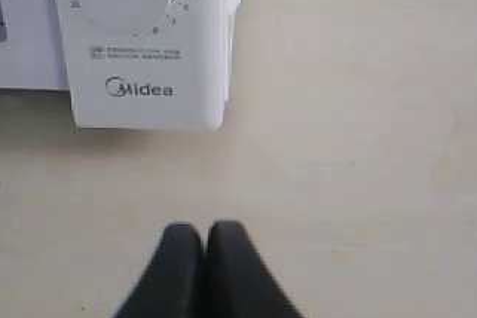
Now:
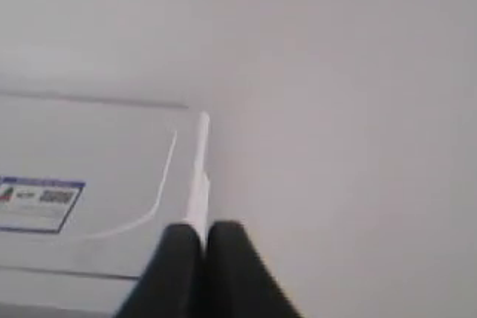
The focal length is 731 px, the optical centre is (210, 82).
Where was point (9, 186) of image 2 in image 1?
out of view
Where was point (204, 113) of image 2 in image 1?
out of view
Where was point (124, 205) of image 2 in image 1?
out of view
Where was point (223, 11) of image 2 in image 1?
out of view
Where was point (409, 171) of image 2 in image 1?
out of view
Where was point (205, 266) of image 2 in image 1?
on the gripper
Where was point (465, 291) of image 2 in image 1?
out of view
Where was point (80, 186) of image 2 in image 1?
out of view
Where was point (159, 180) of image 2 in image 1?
out of view
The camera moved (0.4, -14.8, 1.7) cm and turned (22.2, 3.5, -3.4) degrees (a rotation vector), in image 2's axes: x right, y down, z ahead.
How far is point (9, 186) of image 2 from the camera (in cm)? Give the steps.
In image 1: out of view, so can't triangulate
Depth ≈ 39.2 cm
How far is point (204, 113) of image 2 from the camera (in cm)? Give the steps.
In image 1: out of view, so can't triangulate
Depth ≈ 56.5 cm
